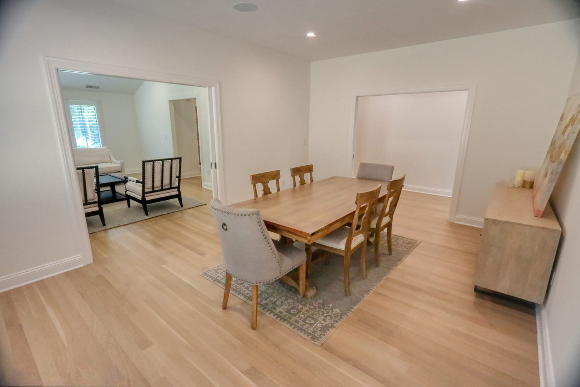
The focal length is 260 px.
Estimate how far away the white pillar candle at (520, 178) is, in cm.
306.1
